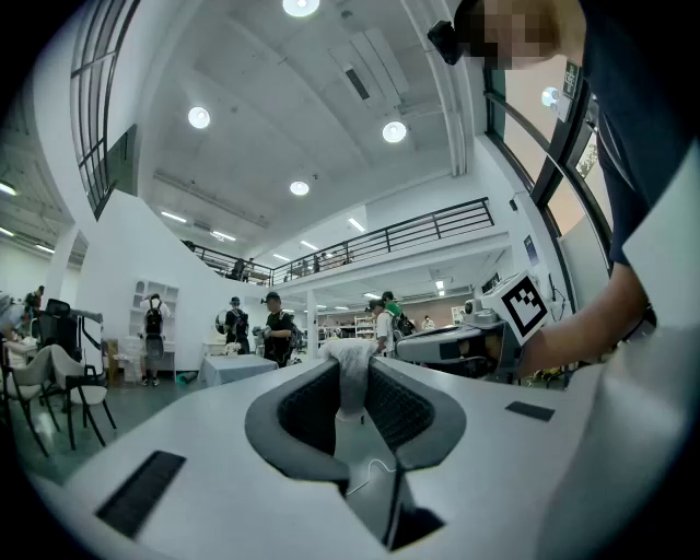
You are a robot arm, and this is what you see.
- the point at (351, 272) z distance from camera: 5134 mm.
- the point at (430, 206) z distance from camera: 4666 mm.
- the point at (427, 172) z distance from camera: 4722 mm.
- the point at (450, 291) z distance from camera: 8827 mm.
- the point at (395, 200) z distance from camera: 5341 mm.
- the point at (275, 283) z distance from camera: 7970 mm.
